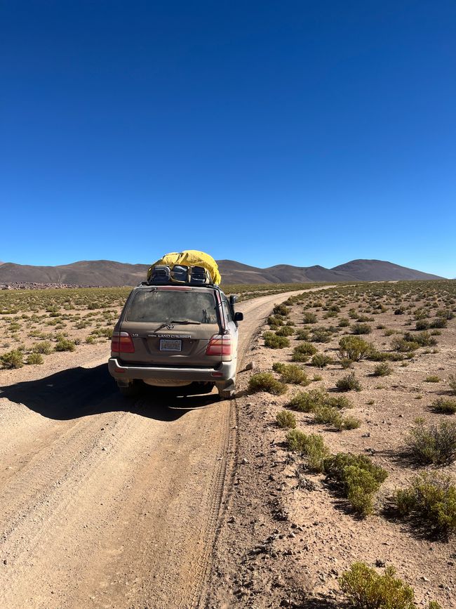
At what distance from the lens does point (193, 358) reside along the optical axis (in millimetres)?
6180

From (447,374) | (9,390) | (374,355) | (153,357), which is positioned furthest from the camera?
(374,355)

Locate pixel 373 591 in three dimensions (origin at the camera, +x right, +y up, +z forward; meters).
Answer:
(0.93, -1.83, 2.37)

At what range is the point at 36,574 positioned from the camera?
9.43 feet

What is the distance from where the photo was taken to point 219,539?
3244 mm

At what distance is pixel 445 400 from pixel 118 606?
7.17 metres

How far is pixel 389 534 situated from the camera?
3375mm

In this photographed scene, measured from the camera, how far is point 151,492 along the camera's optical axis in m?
4.00

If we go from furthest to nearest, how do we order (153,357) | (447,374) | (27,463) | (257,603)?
(447,374) > (153,357) > (27,463) > (257,603)

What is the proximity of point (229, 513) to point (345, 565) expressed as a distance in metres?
1.15

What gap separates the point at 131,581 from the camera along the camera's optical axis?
2.83 m

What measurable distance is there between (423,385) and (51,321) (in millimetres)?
21127

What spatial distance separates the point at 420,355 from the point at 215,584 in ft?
38.0

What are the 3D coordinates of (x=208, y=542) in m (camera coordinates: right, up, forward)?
(-0.17, -2.05, 3.21)

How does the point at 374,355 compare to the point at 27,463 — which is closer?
the point at 27,463

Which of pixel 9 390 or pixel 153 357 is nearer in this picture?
pixel 153 357

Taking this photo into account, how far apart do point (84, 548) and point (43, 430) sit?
120 inches

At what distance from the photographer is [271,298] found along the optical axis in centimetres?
4834

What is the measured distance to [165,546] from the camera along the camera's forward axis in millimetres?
3182

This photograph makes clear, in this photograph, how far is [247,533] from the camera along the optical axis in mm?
3311

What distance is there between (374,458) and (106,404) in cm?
464

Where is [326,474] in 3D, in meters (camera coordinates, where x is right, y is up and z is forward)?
(1.17, -2.02, 4.43)

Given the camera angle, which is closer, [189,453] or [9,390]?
[189,453]
